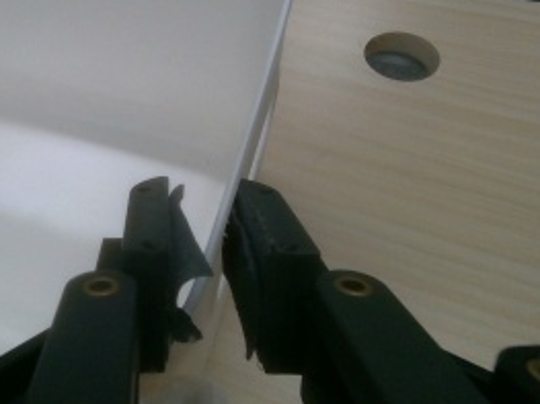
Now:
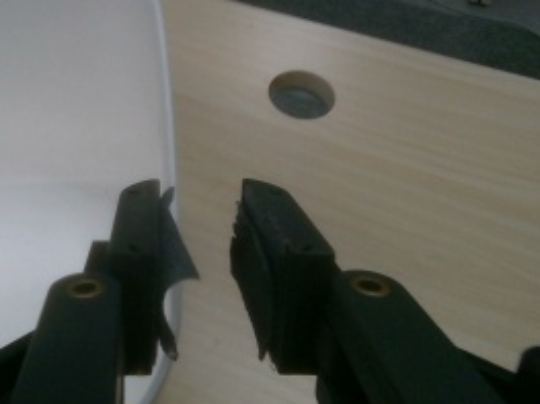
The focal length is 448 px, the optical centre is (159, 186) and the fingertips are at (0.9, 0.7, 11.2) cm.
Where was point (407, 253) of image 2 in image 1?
out of view
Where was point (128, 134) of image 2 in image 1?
[233, 99]
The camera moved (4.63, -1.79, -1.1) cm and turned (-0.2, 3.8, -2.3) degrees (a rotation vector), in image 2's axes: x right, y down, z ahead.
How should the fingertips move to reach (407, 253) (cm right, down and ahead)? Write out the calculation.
Match in image 1: out of view, so can't triangulate
Depth ≈ 26.8 cm
Right of the camera ≈ 15.0 cm
Down from the camera ≈ 4.0 cm
Offset = (right, down, depth) - fingertips = (15.0, 4.0, 26.8) - (0.9, 0.7, 11.2) = (14.1, 3.3, 15.6) cm
If I closed now, would that point be between the fingertips? no
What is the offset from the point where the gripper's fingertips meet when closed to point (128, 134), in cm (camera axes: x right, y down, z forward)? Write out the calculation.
Match in image 1: (233, 99)
Lens distortion: small
Without the rotation = (233, 99) rotated by (0.2, -3.8, 2.3) degrees = (206, 101)
Disparity in x = 206 - 128 = 78 px
Pixels from centre = 206 - 159 = 47 px
Depth = (focal length * move right - pixels from centre * move ahead) / disparity = (448 * 4.63 - 47 * (-1.1)) / 78 = (2074.24 - (-51.7)) / 78 = 2125.94 / 78 = 27.3 cm
Right of the camera = (x - centre x) * depth / focal length = (128 - 159) * 27.3 / 448 = -1.9 cm
Down from the camera = (y - centre y) * depth / focal length = (134 - 186) * 27.3 / 448 = -3.2 cm
Offset = (right, down, depth) - fingertips = (-1.9, -3.2, 27.3) - (0.9, 0.7, 11.2) = (-2.8, -3.9, 16.1) cm
If I closed now, would that point be between the fingertips? no
